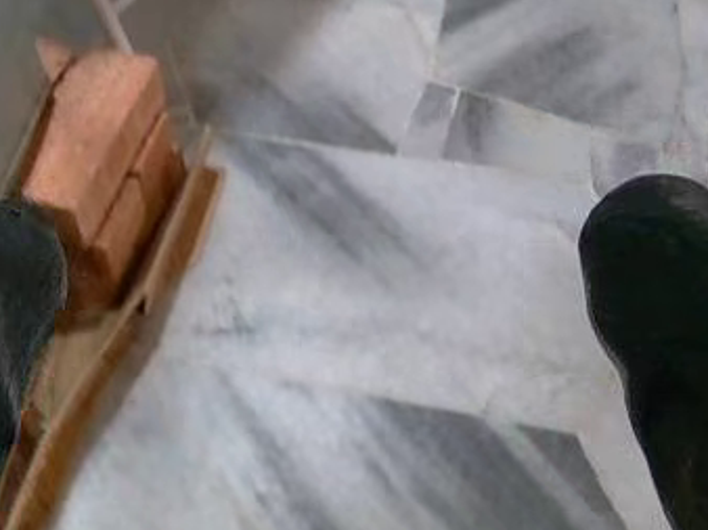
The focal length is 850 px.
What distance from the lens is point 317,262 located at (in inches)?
37.82

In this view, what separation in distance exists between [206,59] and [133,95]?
12.18 inches

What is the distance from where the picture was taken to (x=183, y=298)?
0.931m

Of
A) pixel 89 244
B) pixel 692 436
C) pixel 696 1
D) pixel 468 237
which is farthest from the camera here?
pixel 696 1

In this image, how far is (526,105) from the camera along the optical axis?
43.27 inches

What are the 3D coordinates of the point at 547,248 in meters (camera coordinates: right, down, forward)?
(0.213, -0.021, 0.985)

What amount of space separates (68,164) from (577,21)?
29.24 inches

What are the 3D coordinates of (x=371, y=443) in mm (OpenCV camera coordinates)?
(14, 174, 861)

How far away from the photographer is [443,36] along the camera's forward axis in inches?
45.70

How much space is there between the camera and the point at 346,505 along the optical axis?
829 mm

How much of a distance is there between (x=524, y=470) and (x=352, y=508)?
170 mm

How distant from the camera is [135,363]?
2.914 feet

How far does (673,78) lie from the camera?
3.719 ft

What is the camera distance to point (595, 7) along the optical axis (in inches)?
47.43

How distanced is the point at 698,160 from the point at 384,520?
579 millimetres

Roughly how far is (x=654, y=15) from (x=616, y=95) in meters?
0.171

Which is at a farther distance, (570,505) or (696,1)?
(696,1)

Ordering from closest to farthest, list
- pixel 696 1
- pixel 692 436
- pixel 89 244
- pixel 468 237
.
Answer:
1. pixel 692 436
2. pixel 89 244
3. pixel 468 237
4. pixel 696 1

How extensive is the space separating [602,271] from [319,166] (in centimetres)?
94.2

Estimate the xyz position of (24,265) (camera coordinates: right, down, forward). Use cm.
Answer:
(-3.5, 0.0, 8.7)

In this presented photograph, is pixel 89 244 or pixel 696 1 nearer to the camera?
pixel 89 244

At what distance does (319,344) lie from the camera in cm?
91.0
